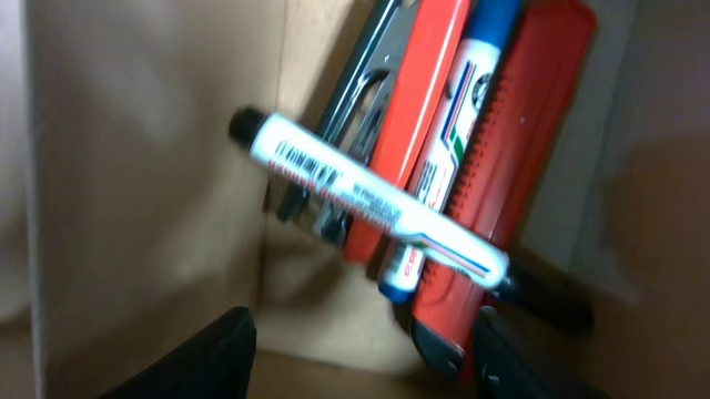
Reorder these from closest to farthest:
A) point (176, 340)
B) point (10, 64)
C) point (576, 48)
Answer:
point (176, 340) → point (576, 48) → point (10, 64)

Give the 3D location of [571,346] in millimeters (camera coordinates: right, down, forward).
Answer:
(83, 57, 138)

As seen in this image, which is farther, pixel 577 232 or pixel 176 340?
pixel 577 232

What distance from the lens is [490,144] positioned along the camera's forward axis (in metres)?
0.132

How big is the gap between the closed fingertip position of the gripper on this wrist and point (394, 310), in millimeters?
67

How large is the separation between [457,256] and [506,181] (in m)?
0.037

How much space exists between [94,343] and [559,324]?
14.2 cm

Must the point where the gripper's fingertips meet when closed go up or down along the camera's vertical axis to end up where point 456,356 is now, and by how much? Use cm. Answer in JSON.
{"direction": "down", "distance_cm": 2.9}

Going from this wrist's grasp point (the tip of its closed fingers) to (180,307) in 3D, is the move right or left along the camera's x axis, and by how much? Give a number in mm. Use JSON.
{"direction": "left", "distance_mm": 49}

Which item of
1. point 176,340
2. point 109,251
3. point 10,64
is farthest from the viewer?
point 10,64

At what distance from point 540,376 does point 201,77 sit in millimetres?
99

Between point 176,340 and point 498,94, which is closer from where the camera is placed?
point 176,340

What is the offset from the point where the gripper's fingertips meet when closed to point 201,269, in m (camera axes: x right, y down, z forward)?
(-0.046, -0.013, 0.013)

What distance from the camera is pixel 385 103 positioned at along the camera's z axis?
131 millimetres

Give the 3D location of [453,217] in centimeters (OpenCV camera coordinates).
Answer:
(3.6, 0.7, 13.7)

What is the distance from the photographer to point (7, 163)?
15.9 cm

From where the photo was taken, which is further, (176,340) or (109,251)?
(176,340)

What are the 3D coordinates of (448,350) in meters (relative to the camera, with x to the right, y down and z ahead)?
(0.036, 0.060, 0.143)

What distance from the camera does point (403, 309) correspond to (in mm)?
158

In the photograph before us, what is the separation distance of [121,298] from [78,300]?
0.45 inches

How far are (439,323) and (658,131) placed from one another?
99 mm

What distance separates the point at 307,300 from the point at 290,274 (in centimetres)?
1.4

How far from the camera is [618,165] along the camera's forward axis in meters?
0.128

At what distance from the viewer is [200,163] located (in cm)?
9.9

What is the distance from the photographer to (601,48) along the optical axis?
0.132 meters

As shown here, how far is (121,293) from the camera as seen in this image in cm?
7.6

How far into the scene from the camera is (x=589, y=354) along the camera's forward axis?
0.420ft
